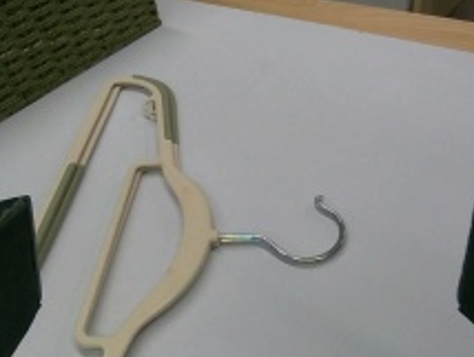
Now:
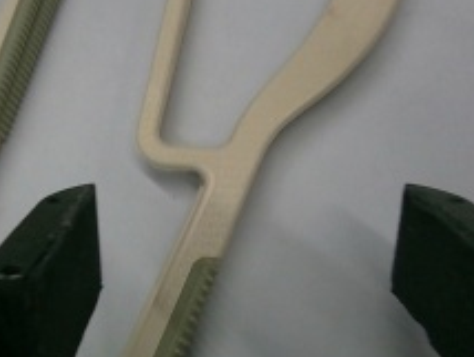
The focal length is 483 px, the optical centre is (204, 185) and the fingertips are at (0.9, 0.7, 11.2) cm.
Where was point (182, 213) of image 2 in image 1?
out of view
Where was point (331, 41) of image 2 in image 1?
[169, 284]
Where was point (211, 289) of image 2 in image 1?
out of view
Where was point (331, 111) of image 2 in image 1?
[167, 320]
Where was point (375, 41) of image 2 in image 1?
[189, 283]
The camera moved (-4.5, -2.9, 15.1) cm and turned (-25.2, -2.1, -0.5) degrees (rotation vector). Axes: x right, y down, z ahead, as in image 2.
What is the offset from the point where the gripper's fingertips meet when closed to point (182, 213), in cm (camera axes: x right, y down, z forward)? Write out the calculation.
Same point in image 1: out of view, so can't triangulate
Depth ≈ 12.9 cm
Right of the camera = (x - centre x) * depth / focal length = (182 - 204) * 12.9 / 483 = -0.6 cm
Down from the camera = (y - centre y) * depth / focal length = (213 - 185) * 12.9 / 483 = 0.7 cm
Offset = (right, down, depth) - fingertips = (-0.6, 0.7, 12.9) - (0.9, 0.7, 11.2) = (-1.5, 0.0, 1.7) cm
Is that point where the fingertips would close? no
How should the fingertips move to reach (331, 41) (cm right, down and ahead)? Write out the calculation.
Same point in image 1: (169, 284)
Lens distortion: small
Corrected for the turn = (169, 284) rotated by (25.2, 2.1, 0.5) degrees = (187, 68)
Shift in x = 187 - 331 = -144 px
Pixels from centre = 187 - 204 = -17 px
Depth = (focal length * move right - pixels from centre * move ahead) / shift = (483 * (-4.5) - (-17) * 15.1) / (-144) = (-2173.5 - (-256.7)) / (-144) = -1916.8 / (-144) = 13.3 cm
Right of the camera = (x - centre x) * depth / focal length = (331 - 204) * 13.3 / 483 = 3.5 cm
Down from the camera = (y - centre y) * depth / focal length = (41 - 185) * 13.3 / 483 = -4.0 cm
Offset = (right, down, depth) - fingertips = (3.5, -4.0, 13.3) - (0.9, 0.7, 11.2) = (2.6, -4.7, 2.1) cm
Is that point where the fingertips would close? no
